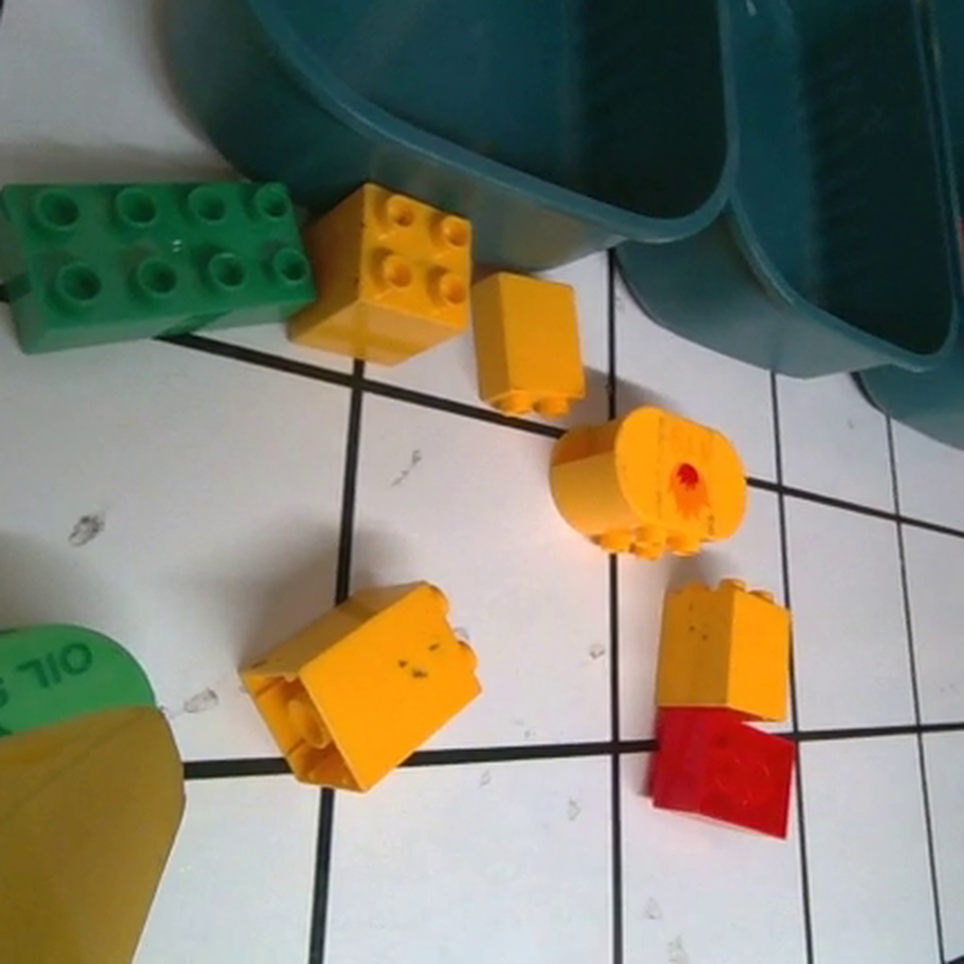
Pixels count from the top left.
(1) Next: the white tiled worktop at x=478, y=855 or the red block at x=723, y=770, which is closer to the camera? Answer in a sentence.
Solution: Checking the white tiled worktop at x=478, y=855 against the red block at x=723, y=770, the one with less depth is the white tiled worktop.
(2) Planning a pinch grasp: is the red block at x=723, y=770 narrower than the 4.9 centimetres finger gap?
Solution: Yep
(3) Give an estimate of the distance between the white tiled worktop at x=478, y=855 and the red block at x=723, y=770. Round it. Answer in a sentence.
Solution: The vector from the white tiled worktop at x=478, y=855 to the red block at x=723, y=770 has a length of 8 centimetres.
